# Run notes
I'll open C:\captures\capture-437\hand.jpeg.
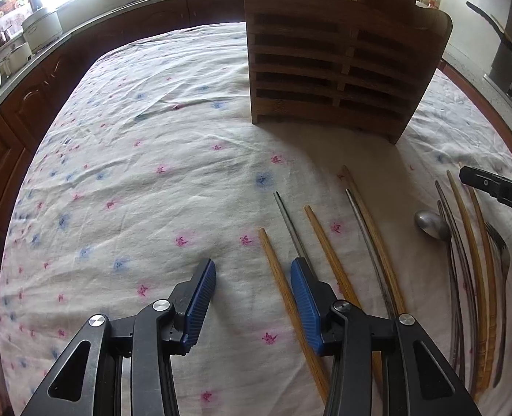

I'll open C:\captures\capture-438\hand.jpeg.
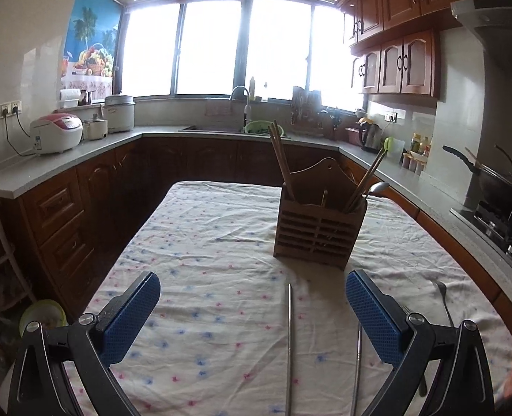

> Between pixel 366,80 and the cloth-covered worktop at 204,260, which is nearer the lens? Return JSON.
{"estimate": "cloth-covered worktop at 204,260"}
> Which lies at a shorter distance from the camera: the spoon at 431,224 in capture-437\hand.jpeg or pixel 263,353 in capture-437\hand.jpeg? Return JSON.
{"estimate": "pixel 263,353 in capture-437\\hand.jpeg"}
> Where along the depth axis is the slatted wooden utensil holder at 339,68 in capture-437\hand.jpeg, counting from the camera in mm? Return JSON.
{"estimate_mm": 131}
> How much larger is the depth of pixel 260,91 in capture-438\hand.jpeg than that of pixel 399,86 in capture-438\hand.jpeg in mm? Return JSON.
{"estimate_mm": 790}
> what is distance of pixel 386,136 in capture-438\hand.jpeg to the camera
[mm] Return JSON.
{"estimate_mm": 1656}
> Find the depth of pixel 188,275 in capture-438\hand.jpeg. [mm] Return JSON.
{"estimate_mm": 344}
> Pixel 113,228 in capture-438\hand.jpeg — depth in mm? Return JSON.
{"estimate_mm": 1194}
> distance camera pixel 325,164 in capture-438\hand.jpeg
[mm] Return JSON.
{"estimate_mm": 392}
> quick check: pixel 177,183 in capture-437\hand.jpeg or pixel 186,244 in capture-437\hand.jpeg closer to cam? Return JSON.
{"estimate": "pixel 186,244 in capture-437\\hand.jpeg"}
